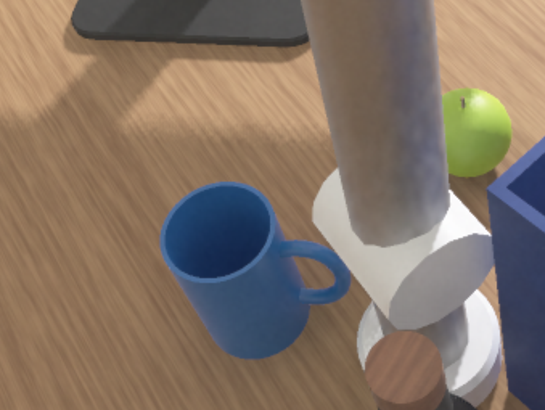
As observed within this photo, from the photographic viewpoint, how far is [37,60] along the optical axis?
87.2 centimetres

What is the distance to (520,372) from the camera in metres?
0.577

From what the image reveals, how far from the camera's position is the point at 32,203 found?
31.00 inches

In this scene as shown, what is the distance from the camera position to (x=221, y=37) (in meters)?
0.827

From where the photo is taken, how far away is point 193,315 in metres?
0.701

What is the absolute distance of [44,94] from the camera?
0.849 metres
